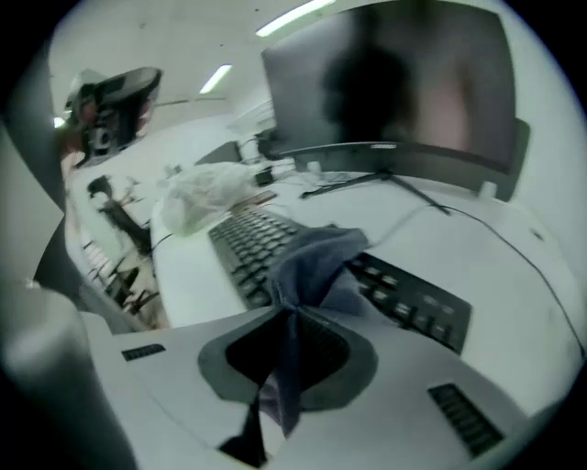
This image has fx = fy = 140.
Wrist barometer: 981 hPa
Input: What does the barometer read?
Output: 981 hPa
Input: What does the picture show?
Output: A gripper holds a dark bluish-grey cloth over a black keyboard on a white desk, with a curved monitor behind it.
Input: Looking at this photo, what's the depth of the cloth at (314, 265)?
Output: Estimated at 12.4 cm.
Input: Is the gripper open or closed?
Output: Closed on the cloth
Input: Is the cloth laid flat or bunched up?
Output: Bunched up
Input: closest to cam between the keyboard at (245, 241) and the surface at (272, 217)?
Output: That's the keyboard at (245, 241).
